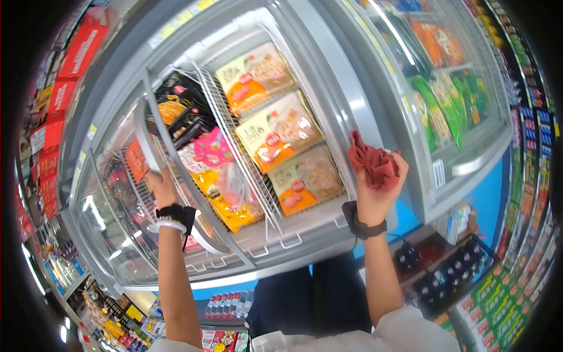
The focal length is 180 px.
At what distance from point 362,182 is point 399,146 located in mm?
185

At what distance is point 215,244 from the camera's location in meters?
0.45

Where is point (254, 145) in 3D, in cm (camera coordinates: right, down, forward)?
(-12.1, -12.3, 58.5)

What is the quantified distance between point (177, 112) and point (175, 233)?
44.6cm

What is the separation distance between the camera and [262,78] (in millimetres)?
528

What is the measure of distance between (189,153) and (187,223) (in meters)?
0.30

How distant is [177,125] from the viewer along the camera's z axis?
1.745ft

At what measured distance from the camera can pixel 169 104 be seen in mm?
463

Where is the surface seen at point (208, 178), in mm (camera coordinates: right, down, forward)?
(-333, -16, 680)

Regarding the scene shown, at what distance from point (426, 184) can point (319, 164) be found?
38.1cm

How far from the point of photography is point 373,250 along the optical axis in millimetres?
296

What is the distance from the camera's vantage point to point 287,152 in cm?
59.8

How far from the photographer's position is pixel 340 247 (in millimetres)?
448

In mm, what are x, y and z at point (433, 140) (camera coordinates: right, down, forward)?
(478, -139, 448)

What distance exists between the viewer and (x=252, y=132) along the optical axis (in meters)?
0.57

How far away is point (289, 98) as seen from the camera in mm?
541

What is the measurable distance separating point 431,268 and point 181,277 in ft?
4.64

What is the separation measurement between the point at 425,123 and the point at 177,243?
0.70 metres
